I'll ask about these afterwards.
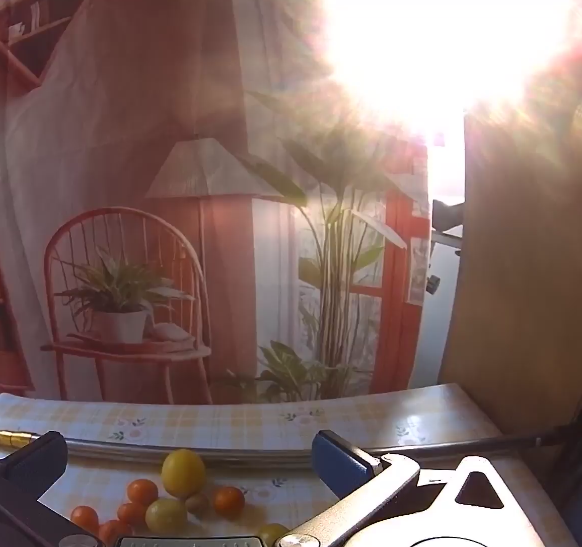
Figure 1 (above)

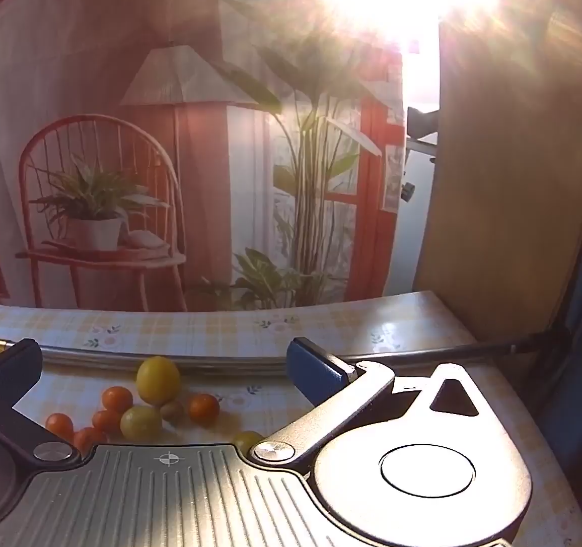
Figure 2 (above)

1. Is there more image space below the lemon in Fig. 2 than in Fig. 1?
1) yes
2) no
1) yes
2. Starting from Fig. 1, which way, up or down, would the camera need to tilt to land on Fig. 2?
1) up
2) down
2) down
